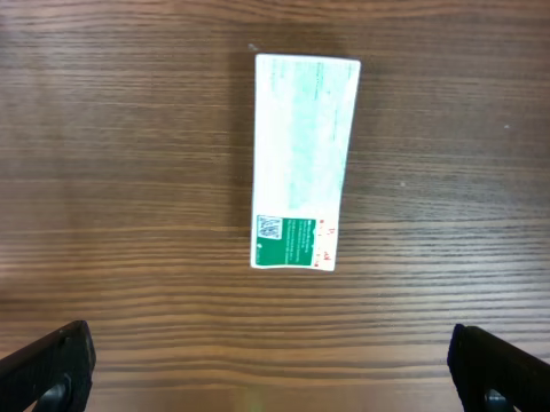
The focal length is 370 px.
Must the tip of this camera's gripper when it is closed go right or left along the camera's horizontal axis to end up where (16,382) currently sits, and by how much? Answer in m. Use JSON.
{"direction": "left", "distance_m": 0.048}

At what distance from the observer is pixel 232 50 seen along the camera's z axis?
0.656 ft

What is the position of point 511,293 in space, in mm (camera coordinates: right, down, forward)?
(172, 64, 265)

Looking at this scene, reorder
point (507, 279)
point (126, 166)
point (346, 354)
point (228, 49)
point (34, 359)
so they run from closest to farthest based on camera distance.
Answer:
point (34, 359) < point (228, 49) < point (126, 166) < point (507, 279) < point (346, 354)

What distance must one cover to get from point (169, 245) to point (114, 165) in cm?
6.2

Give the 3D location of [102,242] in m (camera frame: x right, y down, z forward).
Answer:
(-0.114, 0.024, 0.248)

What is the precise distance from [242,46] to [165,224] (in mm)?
120

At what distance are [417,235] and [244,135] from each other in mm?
131

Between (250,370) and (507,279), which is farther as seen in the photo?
(250,370)

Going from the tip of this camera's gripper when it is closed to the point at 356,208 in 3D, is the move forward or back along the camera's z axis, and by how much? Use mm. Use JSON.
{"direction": "forward", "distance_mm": 143}

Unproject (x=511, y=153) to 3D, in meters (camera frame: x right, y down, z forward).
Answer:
(0.144, -0.032, 0.223)

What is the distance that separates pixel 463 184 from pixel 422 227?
0.037 metres

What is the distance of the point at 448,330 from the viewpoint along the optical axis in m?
0.279

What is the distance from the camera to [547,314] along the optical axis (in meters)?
0.273

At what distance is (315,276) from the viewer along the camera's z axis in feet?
0.848

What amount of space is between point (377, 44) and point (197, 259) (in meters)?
0.173

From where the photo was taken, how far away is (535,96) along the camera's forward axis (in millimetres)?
209

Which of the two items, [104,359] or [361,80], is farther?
[104,359]

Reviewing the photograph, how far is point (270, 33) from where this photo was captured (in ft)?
0.644

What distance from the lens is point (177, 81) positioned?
0.207 meters

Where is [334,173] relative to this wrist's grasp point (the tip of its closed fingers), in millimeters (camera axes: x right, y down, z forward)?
(30, -52, 102)

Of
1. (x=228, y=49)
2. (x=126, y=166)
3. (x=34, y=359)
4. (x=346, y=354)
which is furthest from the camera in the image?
(x=346, y=354)

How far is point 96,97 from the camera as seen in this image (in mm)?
210

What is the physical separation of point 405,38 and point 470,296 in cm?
18.5

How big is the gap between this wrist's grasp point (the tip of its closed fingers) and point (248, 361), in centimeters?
21.6

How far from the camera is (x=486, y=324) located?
0.906 ft

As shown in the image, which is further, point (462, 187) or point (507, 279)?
point (507, 279)
